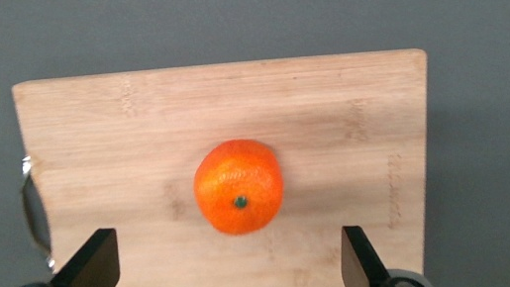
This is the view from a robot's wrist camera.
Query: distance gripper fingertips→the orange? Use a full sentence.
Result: Distance from the claw tips to the orange is estimated at 103 millimetres.
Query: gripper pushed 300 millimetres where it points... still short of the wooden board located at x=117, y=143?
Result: no
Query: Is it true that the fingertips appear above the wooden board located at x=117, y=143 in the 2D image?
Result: No.
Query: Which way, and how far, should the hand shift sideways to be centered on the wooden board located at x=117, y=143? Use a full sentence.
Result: The lateral offset of the wooden board located at x=117, y=143 from the gripper fingertips is 104 millimetres left.
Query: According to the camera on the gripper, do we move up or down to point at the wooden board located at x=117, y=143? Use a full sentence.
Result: For pointing at the wooden board located at x=117, y=143, the required shift in the wrist image is up.
